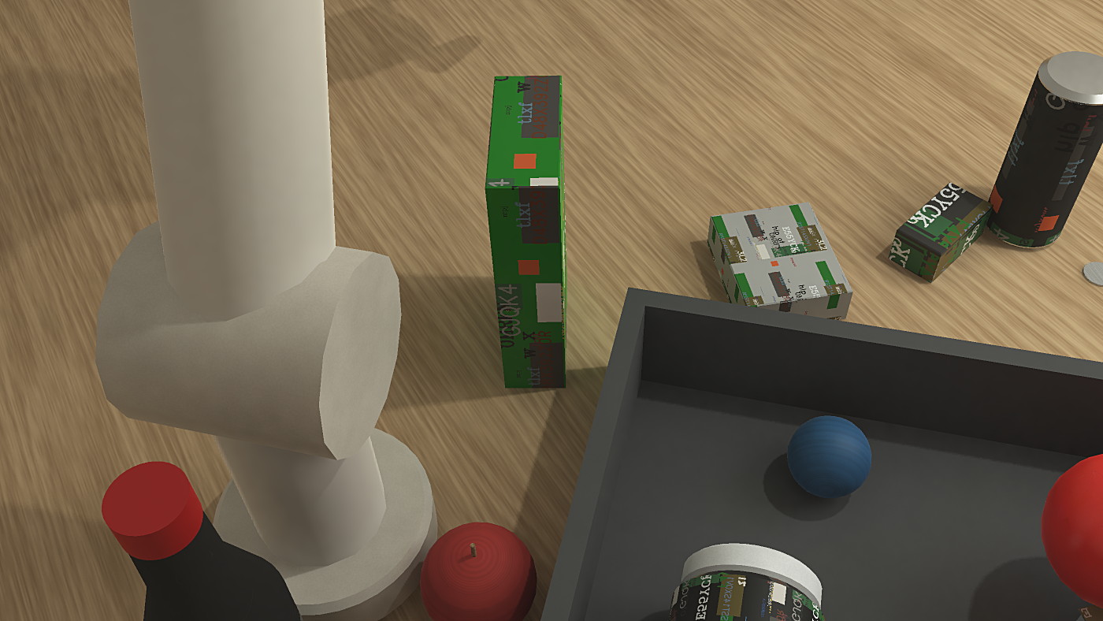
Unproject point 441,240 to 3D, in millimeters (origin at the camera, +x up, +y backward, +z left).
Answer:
(51, -777, 80)

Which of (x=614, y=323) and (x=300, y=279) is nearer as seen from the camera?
(x=300, y=279)

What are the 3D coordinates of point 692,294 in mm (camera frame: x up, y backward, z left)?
(11, -736, -97)

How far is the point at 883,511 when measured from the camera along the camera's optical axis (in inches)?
24.30

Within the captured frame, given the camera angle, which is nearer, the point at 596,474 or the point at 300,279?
the point at 300,279

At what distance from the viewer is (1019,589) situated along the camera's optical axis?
1.913 ft

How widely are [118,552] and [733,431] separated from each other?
37.0cm

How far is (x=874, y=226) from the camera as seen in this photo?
0.77 m

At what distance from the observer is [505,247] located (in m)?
0.59

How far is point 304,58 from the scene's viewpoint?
1.316 feet

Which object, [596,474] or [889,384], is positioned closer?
[596,474]

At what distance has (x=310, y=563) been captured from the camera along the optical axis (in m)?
0.57

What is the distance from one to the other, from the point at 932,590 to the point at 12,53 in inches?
34.02

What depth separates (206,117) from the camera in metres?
0.39

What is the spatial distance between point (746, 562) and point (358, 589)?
0.20m

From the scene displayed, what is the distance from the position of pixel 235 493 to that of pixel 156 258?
19.5cm

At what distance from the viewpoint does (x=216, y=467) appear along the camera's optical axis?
65.3 centimetres

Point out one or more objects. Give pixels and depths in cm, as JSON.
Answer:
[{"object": "ball", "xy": [829, 456], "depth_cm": 59.2}, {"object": "can", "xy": [1049, 151], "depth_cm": 68.9}]
